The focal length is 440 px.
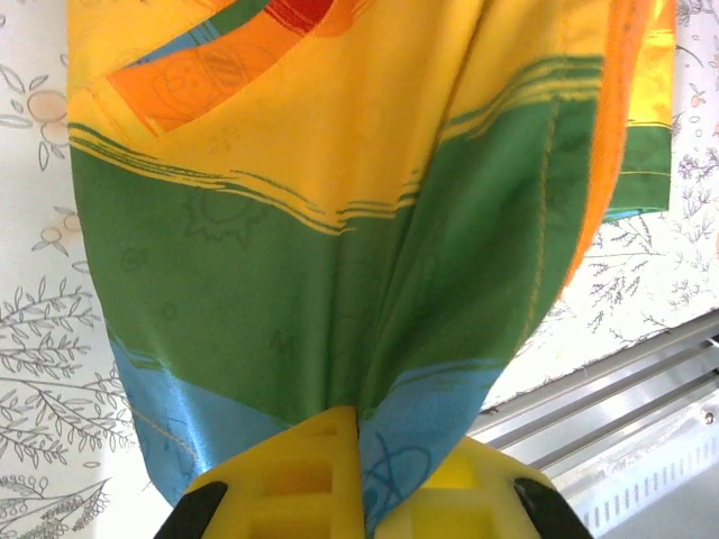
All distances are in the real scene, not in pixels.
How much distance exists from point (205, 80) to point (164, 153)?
34 mm

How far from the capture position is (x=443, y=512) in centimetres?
5.9

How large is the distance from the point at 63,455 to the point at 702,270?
424 millimetres

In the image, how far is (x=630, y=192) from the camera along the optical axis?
10.88 inches

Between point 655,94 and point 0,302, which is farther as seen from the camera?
point 655,94

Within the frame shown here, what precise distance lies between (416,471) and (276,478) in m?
0.023

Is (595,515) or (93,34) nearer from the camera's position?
(93,34)

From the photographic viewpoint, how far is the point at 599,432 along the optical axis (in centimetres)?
31.2

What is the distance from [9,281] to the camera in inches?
6.43

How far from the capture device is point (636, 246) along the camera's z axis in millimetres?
301

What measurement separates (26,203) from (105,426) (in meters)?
0.094

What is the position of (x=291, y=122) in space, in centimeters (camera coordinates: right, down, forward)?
(-2.9, -6.0, 17.7)

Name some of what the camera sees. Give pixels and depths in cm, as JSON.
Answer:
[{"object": "hem", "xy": [393, 450], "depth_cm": 6.4}]

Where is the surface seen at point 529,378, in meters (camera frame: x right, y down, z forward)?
(0.106, 0.069, 0.277)

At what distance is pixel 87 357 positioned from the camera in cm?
17.7

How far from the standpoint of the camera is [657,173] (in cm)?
28.3

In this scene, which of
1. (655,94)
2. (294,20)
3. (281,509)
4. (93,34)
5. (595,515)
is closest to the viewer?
(281,509)

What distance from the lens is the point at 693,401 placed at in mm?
352
